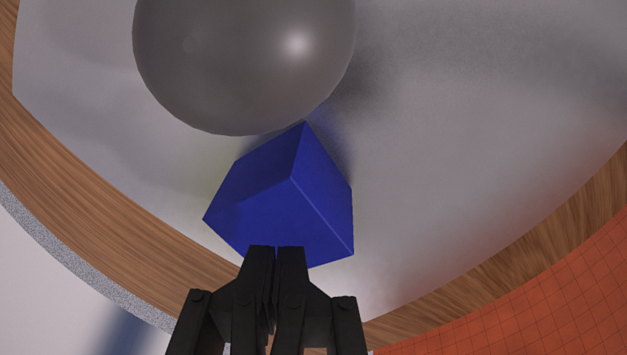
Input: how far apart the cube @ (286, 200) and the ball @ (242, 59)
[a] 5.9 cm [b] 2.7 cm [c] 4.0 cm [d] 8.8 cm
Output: [a]
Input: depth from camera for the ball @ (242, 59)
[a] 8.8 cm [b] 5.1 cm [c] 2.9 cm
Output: [b]
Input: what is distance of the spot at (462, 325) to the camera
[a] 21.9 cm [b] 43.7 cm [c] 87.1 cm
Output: [b]
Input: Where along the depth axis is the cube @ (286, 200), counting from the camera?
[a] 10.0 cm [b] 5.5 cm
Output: [a]
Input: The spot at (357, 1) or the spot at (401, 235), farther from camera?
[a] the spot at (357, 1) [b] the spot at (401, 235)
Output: [b]
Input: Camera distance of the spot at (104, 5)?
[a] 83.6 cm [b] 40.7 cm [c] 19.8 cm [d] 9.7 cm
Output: [d]
